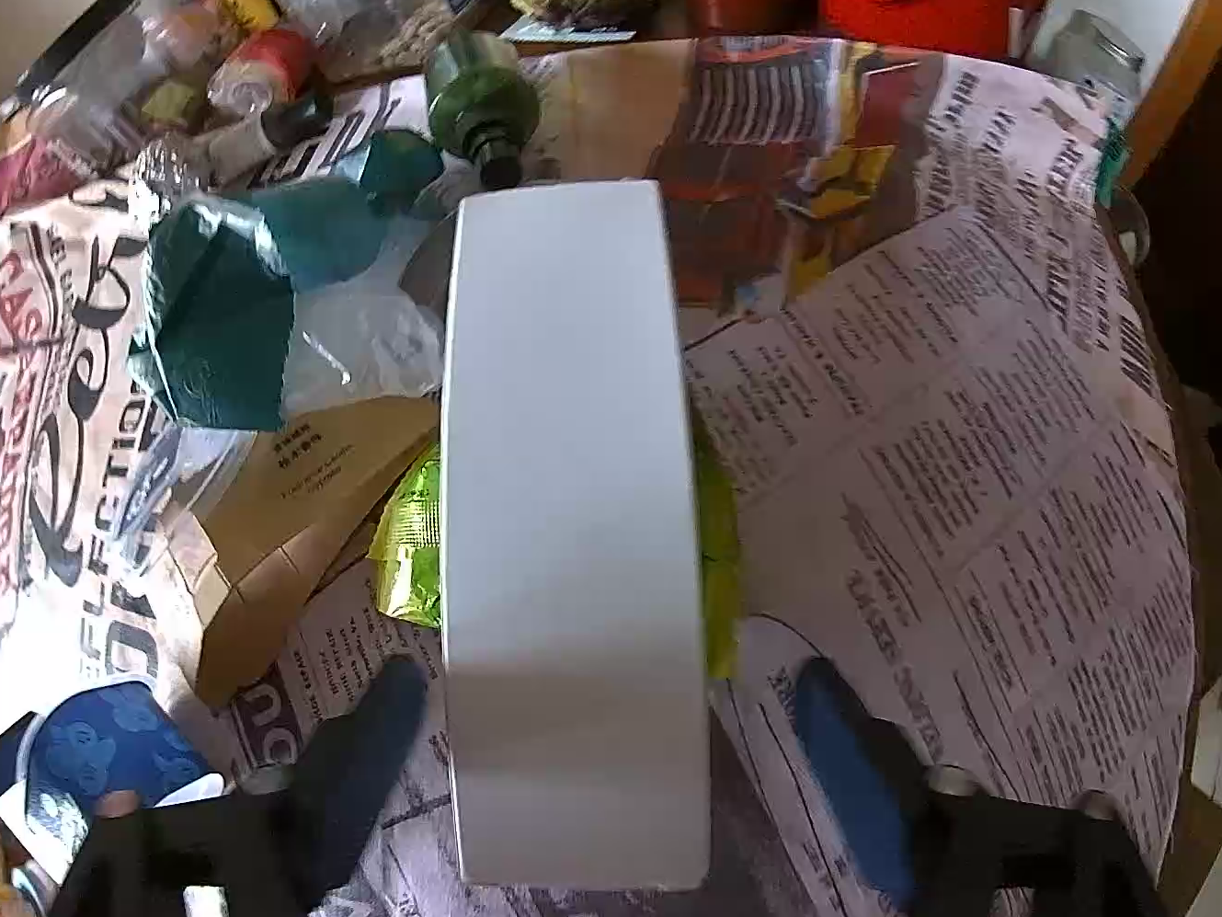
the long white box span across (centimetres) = 4.9
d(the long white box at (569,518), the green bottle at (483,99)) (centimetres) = 15.0
